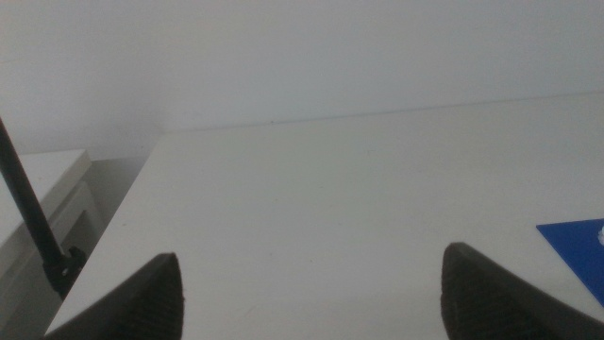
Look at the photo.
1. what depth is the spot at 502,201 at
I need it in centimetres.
41.7 centimeters.
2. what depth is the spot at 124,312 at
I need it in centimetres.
8.7 centimeters.
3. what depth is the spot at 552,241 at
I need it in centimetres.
35.9 centimeters.
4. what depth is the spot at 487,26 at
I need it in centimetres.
57.8 centimeters.
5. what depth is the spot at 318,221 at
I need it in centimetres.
41.7 centimeters.
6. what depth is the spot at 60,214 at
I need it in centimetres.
54.6 centimeters.
